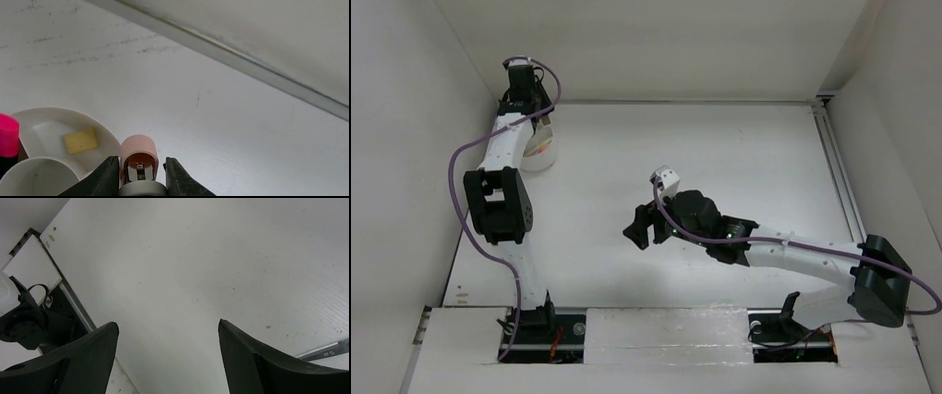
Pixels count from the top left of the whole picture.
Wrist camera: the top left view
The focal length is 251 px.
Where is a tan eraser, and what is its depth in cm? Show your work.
Position in the image: (80, 141)
Endpoints: (65, 145), (97, 137)
Size in the image = sqrt((97 - 65)**2 + (145 - 137)**2) = 33 px
Actual size ~ 3.5 cm
Distance = focal length * actual size / size in the image = 251 * 3.5 / 33 = 26.6 cm
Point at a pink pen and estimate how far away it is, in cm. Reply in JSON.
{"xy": [139, 152], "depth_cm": 14.3}
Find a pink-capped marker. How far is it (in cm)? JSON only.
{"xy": [2, 135], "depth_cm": 18.9}
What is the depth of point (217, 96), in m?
0.346
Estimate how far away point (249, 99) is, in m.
0.355
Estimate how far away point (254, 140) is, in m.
0.351
